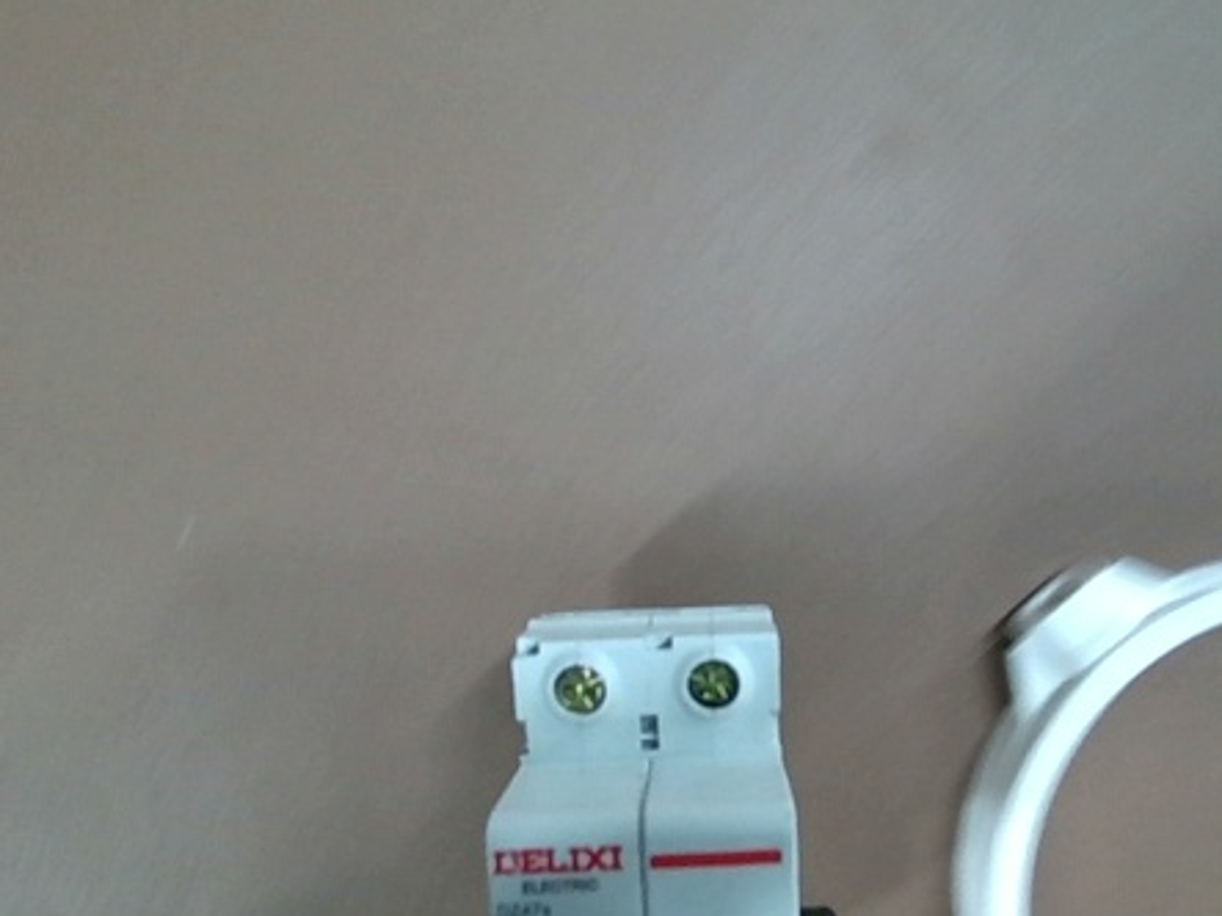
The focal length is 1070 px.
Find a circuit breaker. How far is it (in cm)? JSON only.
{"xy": [649, 848], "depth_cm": 12.1}
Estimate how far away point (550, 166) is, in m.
0.191
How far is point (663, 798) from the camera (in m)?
0.125
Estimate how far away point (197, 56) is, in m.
0.185
